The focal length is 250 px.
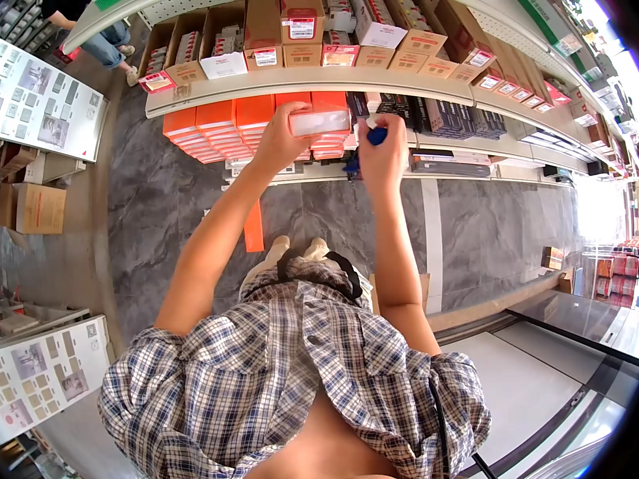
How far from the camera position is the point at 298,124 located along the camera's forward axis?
36.4 cm

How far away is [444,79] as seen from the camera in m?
0.502

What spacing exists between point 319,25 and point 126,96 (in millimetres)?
2235

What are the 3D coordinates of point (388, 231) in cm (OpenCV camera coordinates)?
(10.3, -1.2, 35.7)

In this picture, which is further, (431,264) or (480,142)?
(431,264)

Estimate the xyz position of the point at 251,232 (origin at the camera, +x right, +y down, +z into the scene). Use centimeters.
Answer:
(-38.7, -3.9, 136.5)

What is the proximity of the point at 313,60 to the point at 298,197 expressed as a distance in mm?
1019

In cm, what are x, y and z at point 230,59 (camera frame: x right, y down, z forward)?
(-18.1, -38.5, 39.3)

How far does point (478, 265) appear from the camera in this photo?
1.657 m

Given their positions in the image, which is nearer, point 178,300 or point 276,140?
point 178,300

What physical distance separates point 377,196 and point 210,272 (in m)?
0.274

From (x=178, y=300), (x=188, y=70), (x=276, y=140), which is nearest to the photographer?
(x=178, y=300)

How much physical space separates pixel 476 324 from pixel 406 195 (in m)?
1.157

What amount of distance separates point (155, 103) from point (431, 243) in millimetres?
1699

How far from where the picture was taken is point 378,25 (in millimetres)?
332

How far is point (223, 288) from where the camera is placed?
4.605ft

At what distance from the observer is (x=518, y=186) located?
5.409 feet

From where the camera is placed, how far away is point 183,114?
525 millimetres

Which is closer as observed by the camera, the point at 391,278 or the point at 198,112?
the point at 391,278

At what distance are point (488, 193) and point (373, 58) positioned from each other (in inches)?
68.09

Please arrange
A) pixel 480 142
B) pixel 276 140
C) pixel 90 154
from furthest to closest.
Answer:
pixel 90 154 → pixel 480 142 → pixel 276 140

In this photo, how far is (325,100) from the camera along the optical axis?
25.37 inches

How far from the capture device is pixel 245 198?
378 millimetres
